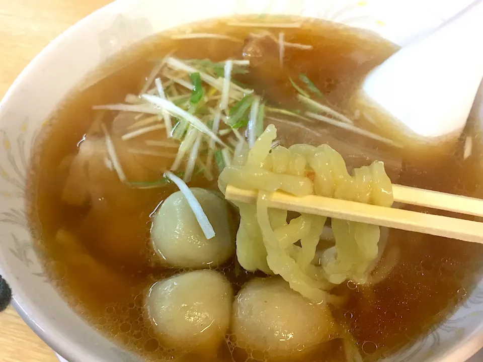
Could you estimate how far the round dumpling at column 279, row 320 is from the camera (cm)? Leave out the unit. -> 20.5
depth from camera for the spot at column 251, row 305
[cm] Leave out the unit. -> 20.9
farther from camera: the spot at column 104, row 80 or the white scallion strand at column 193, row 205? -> spot at column 104, row 80
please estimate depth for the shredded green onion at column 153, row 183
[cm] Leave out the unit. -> 25.0
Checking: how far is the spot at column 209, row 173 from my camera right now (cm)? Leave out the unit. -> 25.5
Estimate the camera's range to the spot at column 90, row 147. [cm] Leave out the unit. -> 25.3
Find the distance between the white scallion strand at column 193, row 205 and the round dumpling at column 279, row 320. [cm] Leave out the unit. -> 5.3
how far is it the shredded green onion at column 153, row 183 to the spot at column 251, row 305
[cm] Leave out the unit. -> 7.2
